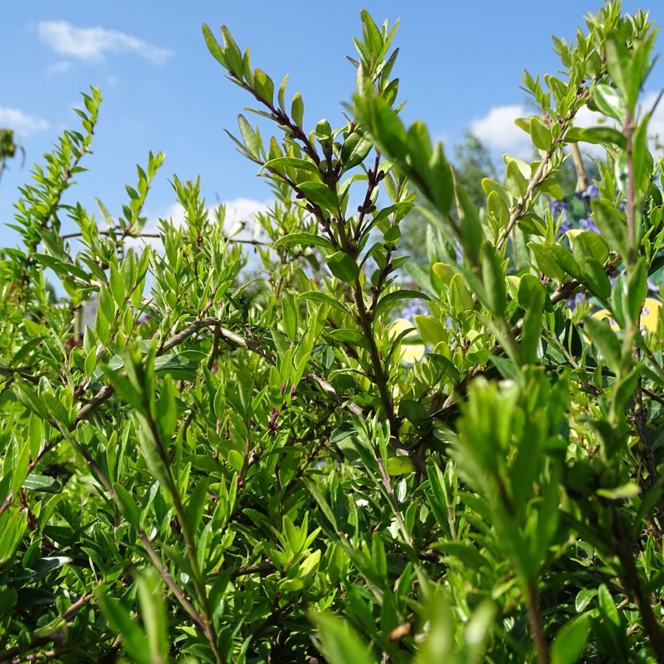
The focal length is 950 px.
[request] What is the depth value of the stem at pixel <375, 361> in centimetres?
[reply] approximately 45.2 centimeters
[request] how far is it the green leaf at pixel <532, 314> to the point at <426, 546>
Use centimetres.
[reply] approximately 16.2 centimeters
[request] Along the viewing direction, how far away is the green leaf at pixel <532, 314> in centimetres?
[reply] approximately 31.3 centimeters
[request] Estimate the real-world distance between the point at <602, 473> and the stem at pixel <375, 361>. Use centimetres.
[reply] approximately 16.3 centimeters
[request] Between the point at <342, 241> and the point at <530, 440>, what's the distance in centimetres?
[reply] approximately 19.1 centimeters
